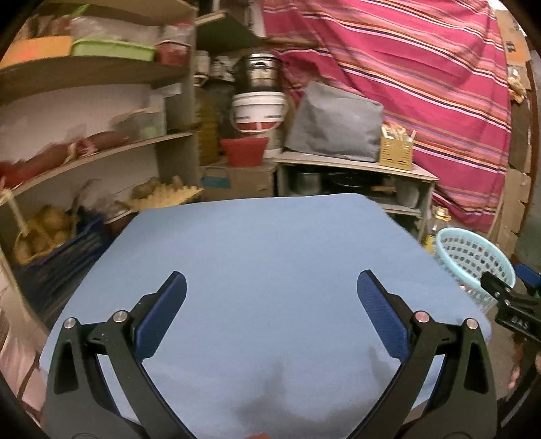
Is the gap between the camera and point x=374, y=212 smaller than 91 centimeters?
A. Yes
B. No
A

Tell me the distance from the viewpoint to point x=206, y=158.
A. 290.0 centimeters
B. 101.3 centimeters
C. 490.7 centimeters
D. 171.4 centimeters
B

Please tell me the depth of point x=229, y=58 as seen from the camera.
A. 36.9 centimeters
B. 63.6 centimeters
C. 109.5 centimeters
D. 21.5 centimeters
C

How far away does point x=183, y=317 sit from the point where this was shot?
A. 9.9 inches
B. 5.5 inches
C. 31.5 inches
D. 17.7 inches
A

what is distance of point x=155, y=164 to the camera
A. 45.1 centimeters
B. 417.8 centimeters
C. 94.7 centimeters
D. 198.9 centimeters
C

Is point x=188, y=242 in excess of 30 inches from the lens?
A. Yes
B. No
B

